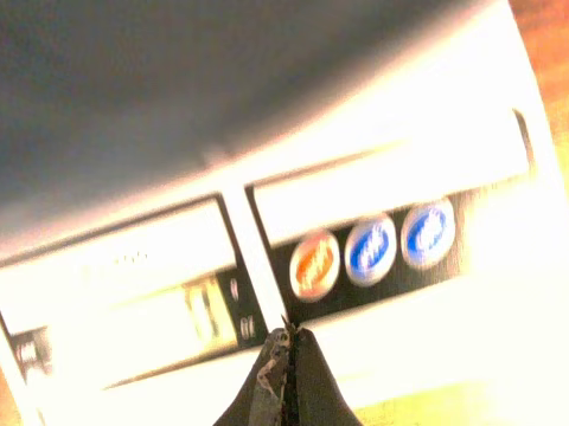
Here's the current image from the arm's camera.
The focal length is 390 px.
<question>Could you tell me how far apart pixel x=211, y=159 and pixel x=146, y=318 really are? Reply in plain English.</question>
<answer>Around 4.5 centimeters.</answer>
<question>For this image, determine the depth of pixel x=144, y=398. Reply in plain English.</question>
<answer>The camera is 10.4 centimeters from pixel x=144, y=398.</answer>
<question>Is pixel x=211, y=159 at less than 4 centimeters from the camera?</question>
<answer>Nope</answer>
